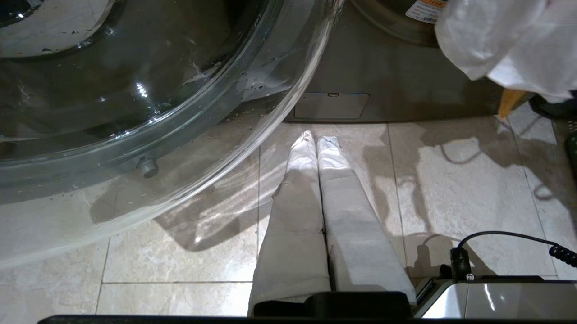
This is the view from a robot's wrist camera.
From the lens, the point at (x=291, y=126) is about 0.771 metres away.
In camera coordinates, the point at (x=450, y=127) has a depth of 0.775 metres.
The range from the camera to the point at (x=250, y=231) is 0.673 metres.
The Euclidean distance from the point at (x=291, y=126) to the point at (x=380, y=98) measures 0.235 metres.
